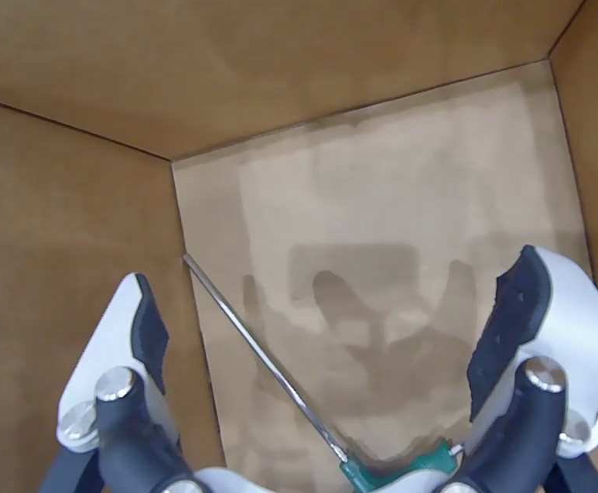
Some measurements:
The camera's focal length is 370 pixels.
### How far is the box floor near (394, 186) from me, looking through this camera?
19.4 cm

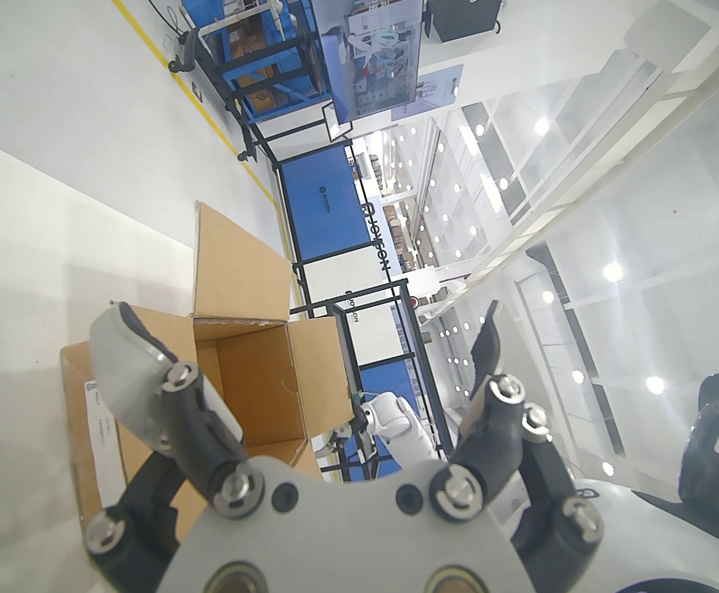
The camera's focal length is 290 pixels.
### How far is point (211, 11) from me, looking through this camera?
211.4 cm

